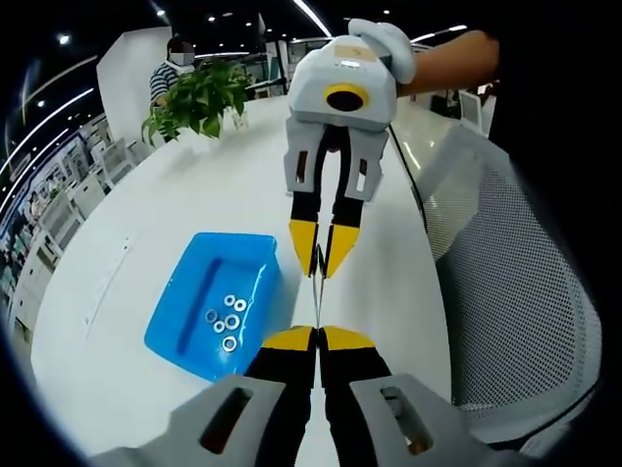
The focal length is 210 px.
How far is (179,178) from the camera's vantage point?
20.49 inches

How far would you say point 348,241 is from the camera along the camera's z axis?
161 millimetres

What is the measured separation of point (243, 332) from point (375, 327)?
0.135 m

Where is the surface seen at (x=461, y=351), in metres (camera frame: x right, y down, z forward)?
(0.180, 0.143, 0.170)

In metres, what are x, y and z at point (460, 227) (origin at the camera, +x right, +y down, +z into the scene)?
(0.252, -0.011, 0.285)

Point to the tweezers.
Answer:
(316, 290)

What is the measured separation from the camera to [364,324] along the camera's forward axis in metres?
0.204

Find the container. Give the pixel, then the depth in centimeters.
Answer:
(199, 283), 24.8 centimeters

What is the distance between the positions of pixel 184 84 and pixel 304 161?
2.135 ft

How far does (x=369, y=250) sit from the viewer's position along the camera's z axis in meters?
0.274

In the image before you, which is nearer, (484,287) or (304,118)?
(304,118)

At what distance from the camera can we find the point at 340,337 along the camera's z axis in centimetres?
9.2

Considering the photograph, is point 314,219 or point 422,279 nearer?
point 314,219

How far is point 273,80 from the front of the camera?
1.500 metres

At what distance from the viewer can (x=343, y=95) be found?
10.1 centimetres

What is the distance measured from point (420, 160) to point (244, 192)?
237.1 centimetres

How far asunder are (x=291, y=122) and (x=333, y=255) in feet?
0.373

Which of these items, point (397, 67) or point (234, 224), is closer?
point (397, 67)

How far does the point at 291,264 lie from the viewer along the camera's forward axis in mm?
272
